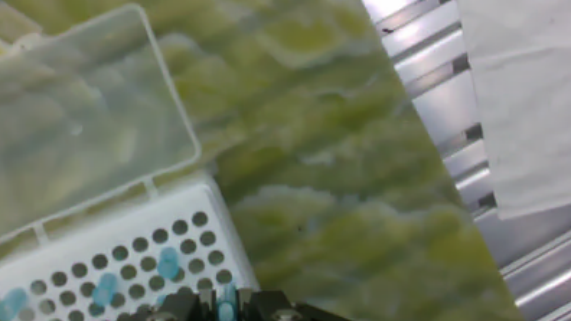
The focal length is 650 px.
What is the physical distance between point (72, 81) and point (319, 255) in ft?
0.565

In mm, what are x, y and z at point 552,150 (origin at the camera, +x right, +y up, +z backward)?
(155, 6, -394)

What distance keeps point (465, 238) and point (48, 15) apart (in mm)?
270

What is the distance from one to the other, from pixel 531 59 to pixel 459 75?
0.043 m

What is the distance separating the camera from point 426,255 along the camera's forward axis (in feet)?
1.284

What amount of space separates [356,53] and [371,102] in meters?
0.029

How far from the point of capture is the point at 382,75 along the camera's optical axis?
375 mm

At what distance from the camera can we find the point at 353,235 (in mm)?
385

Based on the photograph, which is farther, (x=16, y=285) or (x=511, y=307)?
(x=511, y=307)

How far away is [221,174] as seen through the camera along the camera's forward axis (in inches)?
14.59

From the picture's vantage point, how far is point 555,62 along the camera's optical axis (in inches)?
15.27

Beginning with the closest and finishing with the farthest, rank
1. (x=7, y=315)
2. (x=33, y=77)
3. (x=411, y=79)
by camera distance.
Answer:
(x=7, y=315) < (x=33, y=77) < (x=411, y=79)

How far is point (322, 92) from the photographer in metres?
0.372

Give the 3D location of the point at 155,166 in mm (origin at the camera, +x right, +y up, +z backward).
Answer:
(-74, -3, -365)

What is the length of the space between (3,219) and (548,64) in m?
0.323

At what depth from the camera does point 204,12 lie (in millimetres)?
357

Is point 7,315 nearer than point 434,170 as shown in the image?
Yes

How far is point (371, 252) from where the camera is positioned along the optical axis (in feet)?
1.270

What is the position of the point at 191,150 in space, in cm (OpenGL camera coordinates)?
(-5.3, 0.6, -36.6)

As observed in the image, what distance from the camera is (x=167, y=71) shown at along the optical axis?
358mm

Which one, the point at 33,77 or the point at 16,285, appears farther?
the point at 33,77

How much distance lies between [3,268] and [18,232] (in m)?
0.052

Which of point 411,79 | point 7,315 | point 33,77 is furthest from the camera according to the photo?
point 411,79
